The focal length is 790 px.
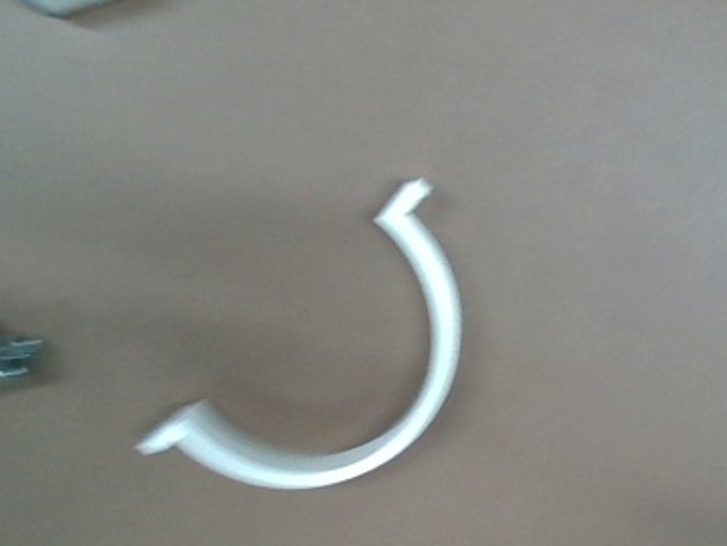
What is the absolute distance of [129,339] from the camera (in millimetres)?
433

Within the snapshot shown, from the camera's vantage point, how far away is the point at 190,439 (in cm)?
41.6

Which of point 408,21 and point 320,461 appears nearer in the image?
point 408,21

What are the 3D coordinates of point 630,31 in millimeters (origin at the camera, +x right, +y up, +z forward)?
(131, 119, 378)

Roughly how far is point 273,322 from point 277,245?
41 millimetres

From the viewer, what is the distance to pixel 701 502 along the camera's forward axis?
0.406 meters

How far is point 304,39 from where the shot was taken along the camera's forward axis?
0.400 m

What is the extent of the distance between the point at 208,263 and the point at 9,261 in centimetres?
10.5

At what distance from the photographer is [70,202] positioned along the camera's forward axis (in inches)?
16.79

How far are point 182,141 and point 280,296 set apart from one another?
0.092 metres

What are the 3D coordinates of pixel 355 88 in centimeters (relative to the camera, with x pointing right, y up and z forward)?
(-0.3, 9.2, 40.0)

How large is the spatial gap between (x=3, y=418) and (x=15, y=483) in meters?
0.037

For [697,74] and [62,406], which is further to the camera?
[62,406]

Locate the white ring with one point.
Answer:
[408, 432]

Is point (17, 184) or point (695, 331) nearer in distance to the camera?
point (695, 331)

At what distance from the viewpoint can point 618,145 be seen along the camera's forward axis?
38.7cm

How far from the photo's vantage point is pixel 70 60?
1.366 ft

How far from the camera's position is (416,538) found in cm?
42.9
